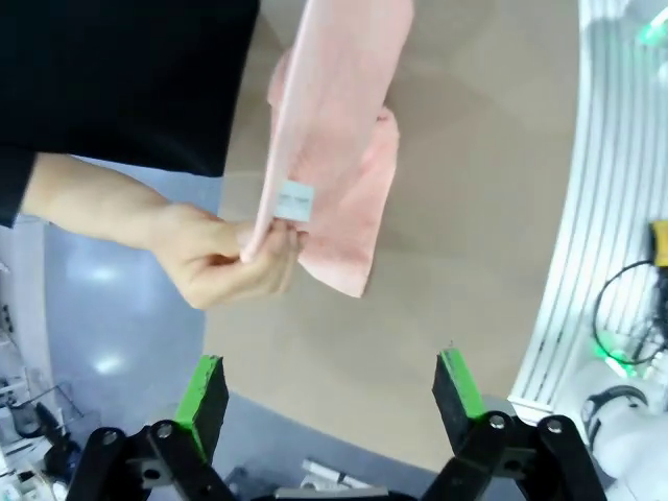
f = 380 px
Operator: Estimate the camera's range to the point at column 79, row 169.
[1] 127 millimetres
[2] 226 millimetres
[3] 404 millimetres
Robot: 3
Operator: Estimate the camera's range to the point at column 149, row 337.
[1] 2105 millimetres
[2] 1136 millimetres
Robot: 1
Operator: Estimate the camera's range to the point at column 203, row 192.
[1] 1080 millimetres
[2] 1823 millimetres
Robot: 2
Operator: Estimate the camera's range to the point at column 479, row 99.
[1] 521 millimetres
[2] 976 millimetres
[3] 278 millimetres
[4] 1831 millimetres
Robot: 1
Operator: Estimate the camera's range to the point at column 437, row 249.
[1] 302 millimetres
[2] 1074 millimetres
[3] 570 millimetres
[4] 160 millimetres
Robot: 3
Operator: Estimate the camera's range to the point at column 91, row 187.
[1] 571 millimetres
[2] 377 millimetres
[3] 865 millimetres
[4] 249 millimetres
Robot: 2
